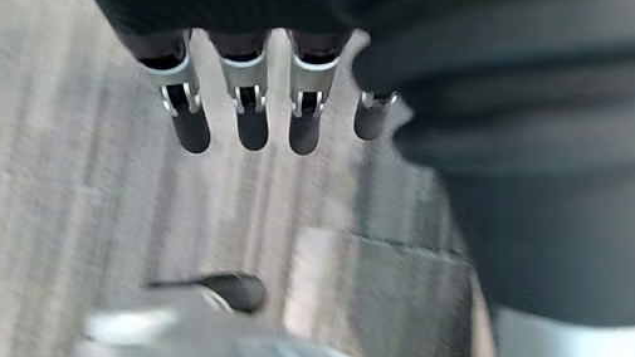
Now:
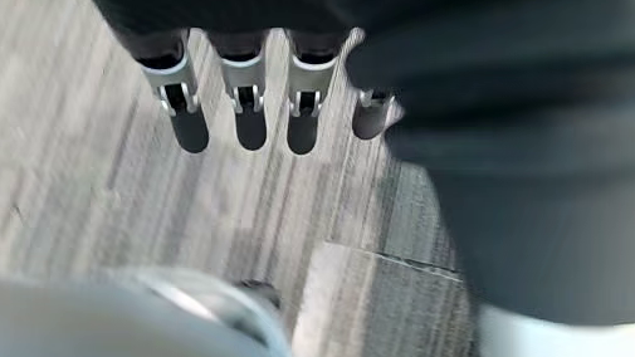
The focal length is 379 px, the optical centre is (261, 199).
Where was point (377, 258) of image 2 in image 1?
[360, 240]
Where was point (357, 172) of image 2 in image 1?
[337, 157]
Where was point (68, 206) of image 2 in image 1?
[46, 205]
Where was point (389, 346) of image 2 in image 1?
[375, 325]
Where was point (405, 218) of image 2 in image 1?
[388, 200]
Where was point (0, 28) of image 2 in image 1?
out of view
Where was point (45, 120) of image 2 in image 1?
[13, 115]
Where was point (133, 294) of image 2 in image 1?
moved
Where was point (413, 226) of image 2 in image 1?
[395, 208]
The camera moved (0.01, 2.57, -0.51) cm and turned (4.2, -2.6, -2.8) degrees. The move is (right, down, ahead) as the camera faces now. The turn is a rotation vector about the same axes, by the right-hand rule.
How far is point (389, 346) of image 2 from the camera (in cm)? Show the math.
Same point in image 1: (375, 325)
Lens distortion: small
Without the rotation = (375, 325) rotated by (-4.2, 2.6, 2.8) degrees = (390, 365)
Disparity in y = 365 − 346 = 19 px
Pixels from centre = 365 − 199 = 166 px
Depth = (focal length × move down − pixels from centre × move ahead) / disparity = (379 × 2.57 − 166 × (-0.51)) / 19 = (974.03 − (-84.66)) / 19 = 1058.69 / 19 = 55.7 cm
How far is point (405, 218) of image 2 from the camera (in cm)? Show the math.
Same point in image 1: (388, 200)
Lens distortion: small
Without the rotation = (388, 200) rotated by (-4.2, 2.6, 2.8) degrees = (407, 235)
Disparity in y = 235 − 218 = 17 px
Pixels from centre = 235 − 199 = 36 px
Depth = (focal length × move down − pixels from centre × move ahead) / disparity = (379 × 2.57 − 36 × (-0.51)) / 17 = (974.03 − (-18.36)) / 17 = 992.39 / 17 = 58.4 cm
